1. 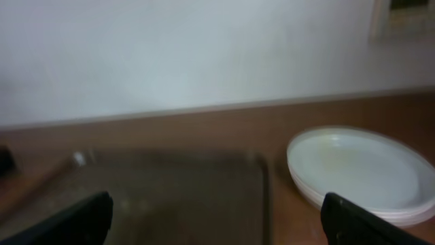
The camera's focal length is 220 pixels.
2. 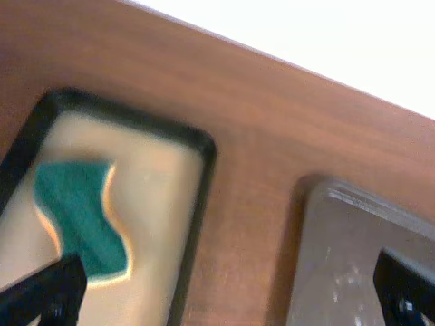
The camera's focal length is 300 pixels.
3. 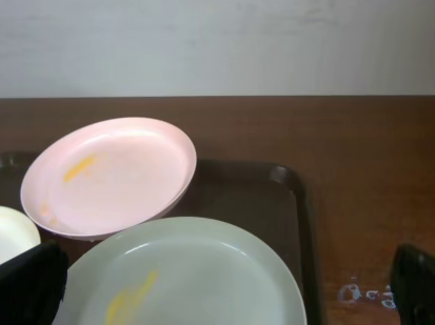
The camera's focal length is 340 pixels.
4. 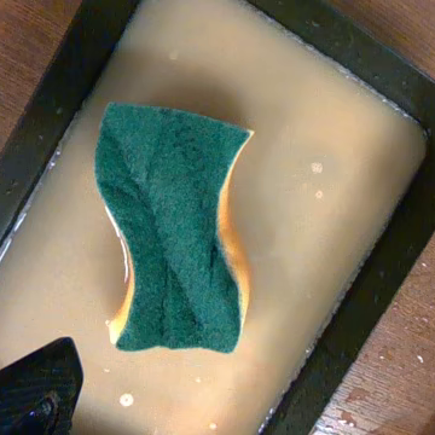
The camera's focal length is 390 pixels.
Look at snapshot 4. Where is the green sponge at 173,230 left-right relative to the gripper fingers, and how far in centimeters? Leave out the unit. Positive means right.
-4.8

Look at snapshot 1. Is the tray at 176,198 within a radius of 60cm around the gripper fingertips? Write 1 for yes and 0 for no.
1

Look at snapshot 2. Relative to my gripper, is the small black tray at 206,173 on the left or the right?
left

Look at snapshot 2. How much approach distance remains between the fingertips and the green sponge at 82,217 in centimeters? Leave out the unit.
14.4

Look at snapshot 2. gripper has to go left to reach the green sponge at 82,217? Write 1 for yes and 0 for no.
1

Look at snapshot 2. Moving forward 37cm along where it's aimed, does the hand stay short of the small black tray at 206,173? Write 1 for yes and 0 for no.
0

